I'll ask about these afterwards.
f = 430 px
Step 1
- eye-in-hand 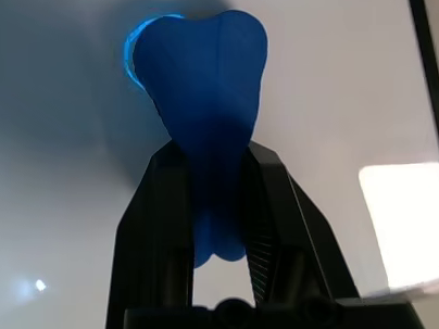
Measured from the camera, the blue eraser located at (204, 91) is 12.2 cm away.
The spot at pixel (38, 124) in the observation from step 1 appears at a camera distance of 16.6 cm.
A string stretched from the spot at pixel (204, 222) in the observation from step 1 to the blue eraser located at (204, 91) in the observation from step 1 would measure 3.9 cm.
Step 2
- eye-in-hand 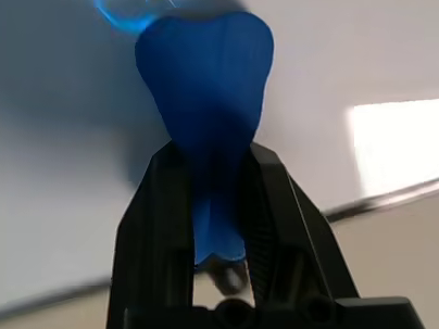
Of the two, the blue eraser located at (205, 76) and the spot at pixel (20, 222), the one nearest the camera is the blue eraser located at (205, 76).
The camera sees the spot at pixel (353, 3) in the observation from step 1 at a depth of 16.5 cm.
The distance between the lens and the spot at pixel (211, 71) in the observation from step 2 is 12.1 cm.
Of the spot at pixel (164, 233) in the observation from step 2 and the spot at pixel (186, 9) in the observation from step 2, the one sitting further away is the spot at pixel (186, 9) in the observation from step 2.
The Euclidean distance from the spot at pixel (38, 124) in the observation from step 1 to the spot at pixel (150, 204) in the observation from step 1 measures 9.2 cm.
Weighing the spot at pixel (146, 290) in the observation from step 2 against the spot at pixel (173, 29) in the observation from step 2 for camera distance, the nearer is the spot at pixel (146, 290) in the observation from step 2.
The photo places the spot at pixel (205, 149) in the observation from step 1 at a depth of 12.4 cm.
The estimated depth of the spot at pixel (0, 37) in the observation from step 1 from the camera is 15.2 cm.
